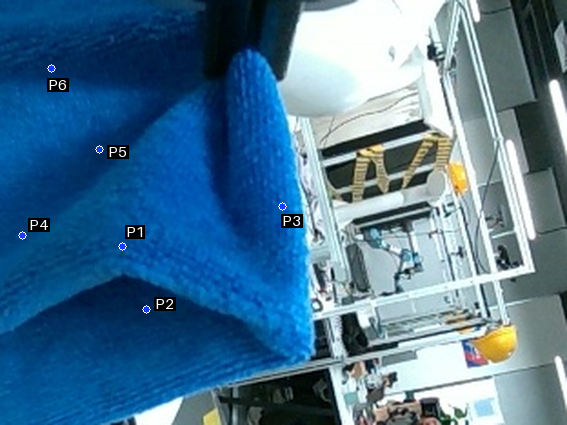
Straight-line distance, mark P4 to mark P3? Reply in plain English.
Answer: approx 2.1 in
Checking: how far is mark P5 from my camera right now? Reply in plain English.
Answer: Maybe 5.8 in.
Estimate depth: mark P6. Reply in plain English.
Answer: Approximately 5.9 in.
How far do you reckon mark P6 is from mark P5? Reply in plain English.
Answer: Somewhere around 0.8 in.
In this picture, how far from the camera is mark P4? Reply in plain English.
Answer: About 5.6 in.
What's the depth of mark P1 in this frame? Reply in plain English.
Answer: I'd say 5.4 in.
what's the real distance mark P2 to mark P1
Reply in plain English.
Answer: ~0.6 in
